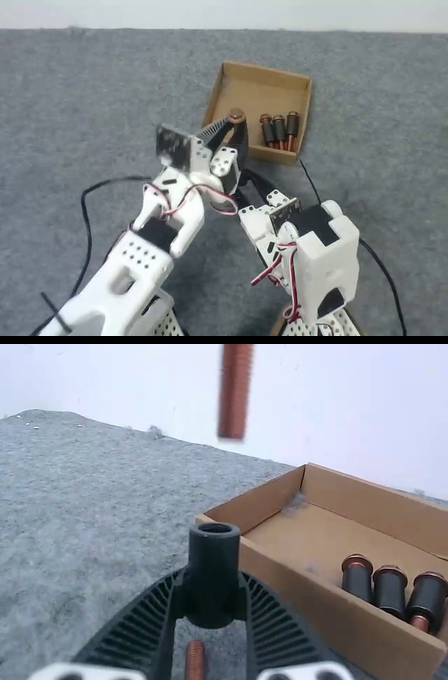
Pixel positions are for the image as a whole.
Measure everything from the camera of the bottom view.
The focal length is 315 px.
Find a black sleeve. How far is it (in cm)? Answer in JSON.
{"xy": [213, 568], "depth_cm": 11.2}
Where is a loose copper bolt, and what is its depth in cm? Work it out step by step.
Location: (194, 657)
Opposite edges: (185, 660), (205, 660)
Span in pixels = 205 - 185 = 20 px
Real span ~ 1.0 cm
Depth = focal length * real span / span in pixels = 315 * 1.0 / 20 = 15.8 cm
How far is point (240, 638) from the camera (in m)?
0.18
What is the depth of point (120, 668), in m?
0.07
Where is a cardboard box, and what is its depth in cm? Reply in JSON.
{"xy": [319, 533], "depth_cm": 28.7}
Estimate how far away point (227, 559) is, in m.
0.11
